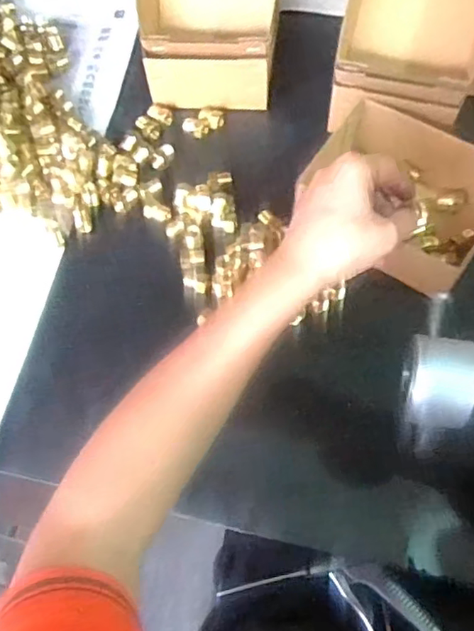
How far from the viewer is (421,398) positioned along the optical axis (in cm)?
28.1

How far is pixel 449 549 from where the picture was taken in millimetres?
410

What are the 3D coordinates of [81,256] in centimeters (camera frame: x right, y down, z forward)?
(-14.4, -5.2, 52.8)

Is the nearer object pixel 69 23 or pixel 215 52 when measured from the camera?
pixel 215 52

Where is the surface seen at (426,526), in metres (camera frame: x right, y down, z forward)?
(0.147, 0.164, 0.417)

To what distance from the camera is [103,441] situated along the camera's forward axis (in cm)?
30.4

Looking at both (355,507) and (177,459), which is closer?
(177,459)

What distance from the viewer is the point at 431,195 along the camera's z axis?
0.555 m

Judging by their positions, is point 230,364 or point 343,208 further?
point 343,208

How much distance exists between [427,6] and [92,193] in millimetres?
351

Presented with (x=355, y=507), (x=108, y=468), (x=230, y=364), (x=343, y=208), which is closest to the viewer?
(x=108, y=468)

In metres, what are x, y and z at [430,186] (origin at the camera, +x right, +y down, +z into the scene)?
(0.183, -0.119, 0.564)

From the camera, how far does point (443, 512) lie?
418 mm

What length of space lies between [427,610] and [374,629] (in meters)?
0.053

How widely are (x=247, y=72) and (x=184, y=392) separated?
0.381 m

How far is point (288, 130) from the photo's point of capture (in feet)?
2.141

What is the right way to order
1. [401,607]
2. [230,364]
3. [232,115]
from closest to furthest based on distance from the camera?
[230,364] < [401,607] < [232,115]

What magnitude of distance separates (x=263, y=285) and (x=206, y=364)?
0.208 ft

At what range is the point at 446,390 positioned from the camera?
281 millimetres

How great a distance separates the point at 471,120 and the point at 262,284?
410 mm

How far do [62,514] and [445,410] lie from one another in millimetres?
203

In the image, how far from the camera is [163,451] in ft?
0.974

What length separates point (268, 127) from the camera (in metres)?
0.598
